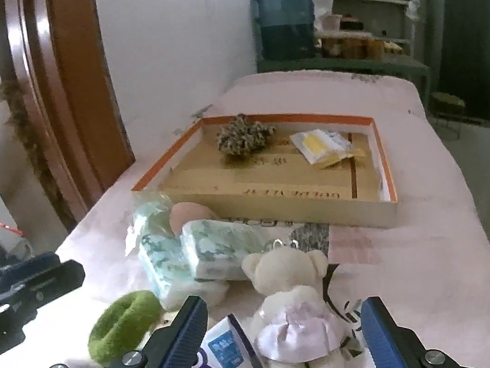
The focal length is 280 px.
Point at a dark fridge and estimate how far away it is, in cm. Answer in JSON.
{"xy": [468, 37], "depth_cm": 146.0}
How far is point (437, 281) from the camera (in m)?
0.221
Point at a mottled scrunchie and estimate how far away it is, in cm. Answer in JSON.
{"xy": [242, 134], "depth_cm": 40.8}
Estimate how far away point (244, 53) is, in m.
0.952
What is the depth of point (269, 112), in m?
0.545
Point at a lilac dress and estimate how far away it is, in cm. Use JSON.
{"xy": [296, 316], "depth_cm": 17.5}
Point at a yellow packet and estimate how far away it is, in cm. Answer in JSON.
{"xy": [322, 145], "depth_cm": 36.4}
